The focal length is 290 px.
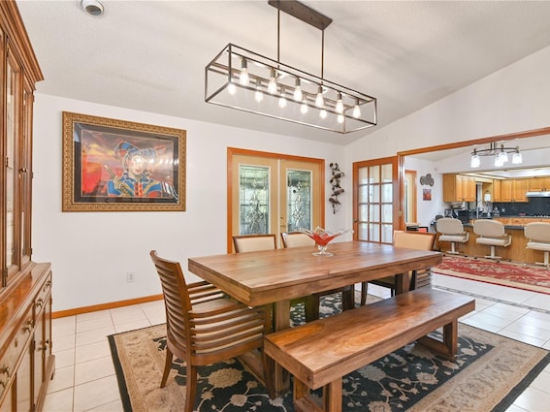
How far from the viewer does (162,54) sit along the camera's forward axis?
8.57 feet

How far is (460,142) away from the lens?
390 cm

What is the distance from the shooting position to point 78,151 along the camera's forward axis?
3128 mm

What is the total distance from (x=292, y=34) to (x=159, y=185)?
2284 millimetres

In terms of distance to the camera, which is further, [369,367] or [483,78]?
[483,78]

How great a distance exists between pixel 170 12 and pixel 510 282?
554cm

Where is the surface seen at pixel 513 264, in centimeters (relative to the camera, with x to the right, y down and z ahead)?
(470, 115, 571)

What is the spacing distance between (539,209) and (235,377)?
9.44 meters

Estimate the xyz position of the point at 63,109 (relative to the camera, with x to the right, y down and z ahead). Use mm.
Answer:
(-2251, -1032, 3071)

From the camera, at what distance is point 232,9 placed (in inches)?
86.2

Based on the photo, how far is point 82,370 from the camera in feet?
6.92

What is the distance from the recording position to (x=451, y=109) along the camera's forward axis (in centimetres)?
400

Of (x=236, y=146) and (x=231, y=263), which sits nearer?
(x=231, y=263)

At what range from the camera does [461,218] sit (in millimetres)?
7886

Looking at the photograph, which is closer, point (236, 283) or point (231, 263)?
point (236, 283)

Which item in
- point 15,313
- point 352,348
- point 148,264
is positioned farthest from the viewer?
point 148,264

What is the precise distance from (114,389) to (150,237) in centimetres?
191

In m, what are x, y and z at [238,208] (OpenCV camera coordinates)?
(-0.55, 0.04, 4.33)

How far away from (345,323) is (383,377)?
0.57 m

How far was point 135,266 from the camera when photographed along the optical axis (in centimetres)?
348

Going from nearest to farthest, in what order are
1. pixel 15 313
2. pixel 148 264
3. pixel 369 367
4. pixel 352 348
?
pixel 15 313, pixel 352 348, pixel 369 367, pixel 148 264

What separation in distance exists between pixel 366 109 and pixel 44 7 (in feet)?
11.7

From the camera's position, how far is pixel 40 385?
1.62m
